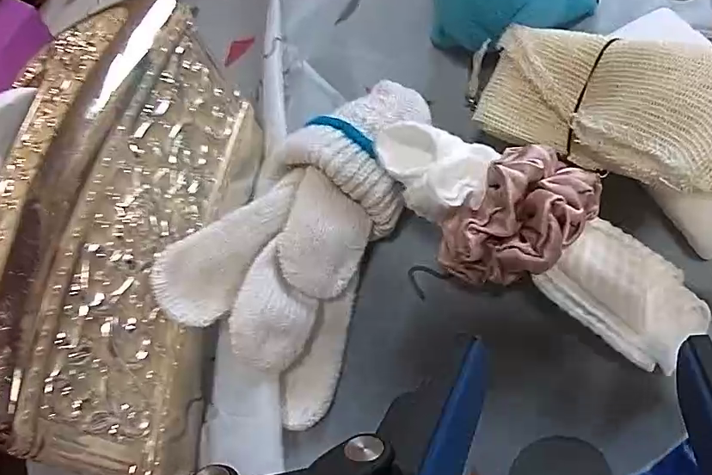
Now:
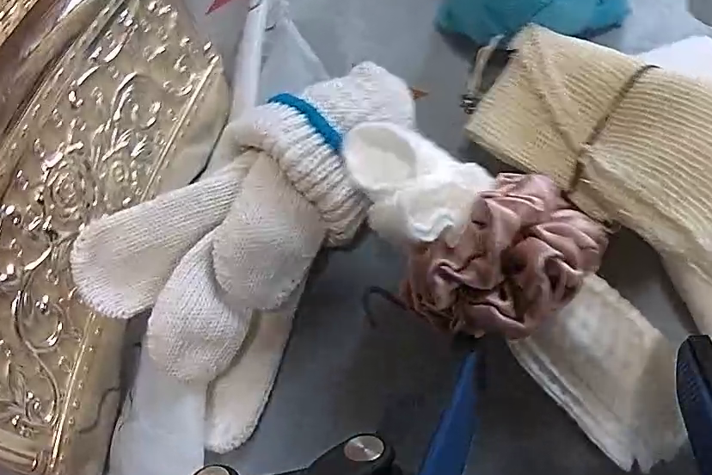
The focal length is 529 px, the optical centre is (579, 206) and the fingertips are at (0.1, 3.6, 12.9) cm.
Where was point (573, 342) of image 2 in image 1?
[587, 269]
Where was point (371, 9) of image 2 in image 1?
[374, 39]
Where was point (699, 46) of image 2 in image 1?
[660, 17]
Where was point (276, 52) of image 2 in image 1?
[295, 90]
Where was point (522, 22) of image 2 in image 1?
[504, 25]
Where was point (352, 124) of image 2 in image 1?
[381, 128]
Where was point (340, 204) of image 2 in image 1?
[381, 199]
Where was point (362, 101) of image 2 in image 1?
[386, 112]
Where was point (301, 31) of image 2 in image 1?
[315, 68]
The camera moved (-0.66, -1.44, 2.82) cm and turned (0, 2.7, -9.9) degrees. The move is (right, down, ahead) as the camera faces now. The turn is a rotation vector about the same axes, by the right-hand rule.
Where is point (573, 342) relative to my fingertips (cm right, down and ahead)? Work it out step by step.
In image 1: (587, 269)
Lens distortion: small
Without the rotation = (587, 269) rotated by (0, -2.7, 9.9) degrees = (551, 267)
Parallax in y = 267 − 342 = -75 px
Pixels from centre = 267 − 206 = 61 px
Depth = (focal length × move down − pixels from centre × move ahead) / parallax = (529 × (-1.44) − 61 × 2.82) / (-75) = (-761.76 − 172.02) / (-75) = -933.78 / (-75) = 12.5 cm
Right of the camera = (x − centre x) × depth / focal length = (573 − 579) × 12.5 / 529 = -0.1 cm
Down from the camera = (y − centre y) × depth / focal length = (342 − 206) × 12.5 / 529 = 3.2 cm
From the fingertips = (right, down, depth) − fingertips = (-0.1, 3.2, 12.5) − (0.1, 3.6, 12.9) = (-0.2, -0.4, -0.4) cm
Between the fingers? yes
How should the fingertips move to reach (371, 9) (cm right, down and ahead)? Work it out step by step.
In image 1: (374, 39)
Lens distortion: too large to triangulate
Depth by eye ≈ 20.7 cm
Right of the camera ≈ -9.1 cm
Down from the camera ≈ -8.6 cm
From the fingertips = (right, down, depth) − fingertips = (-9.1, -8.6, 20.7) − (0.1, 3.6, 12.9) = (-9.2, -12.2, 7.8) cm
Between the fingers? no
